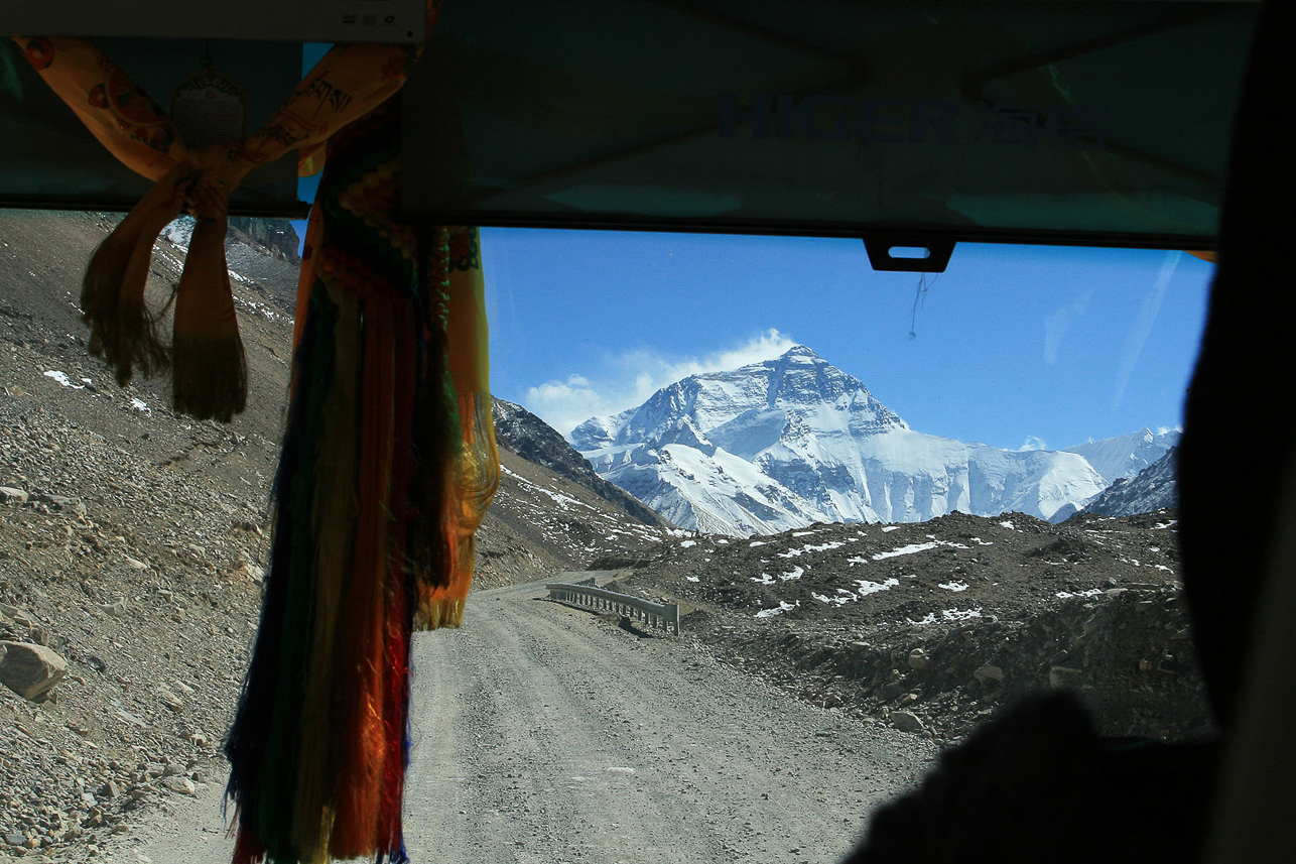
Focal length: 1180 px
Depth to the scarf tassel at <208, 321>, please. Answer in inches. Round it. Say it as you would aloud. Forty-six inches
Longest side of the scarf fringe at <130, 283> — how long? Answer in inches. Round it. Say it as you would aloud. Nine inches
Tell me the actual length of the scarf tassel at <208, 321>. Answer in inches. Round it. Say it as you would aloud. Nine inches
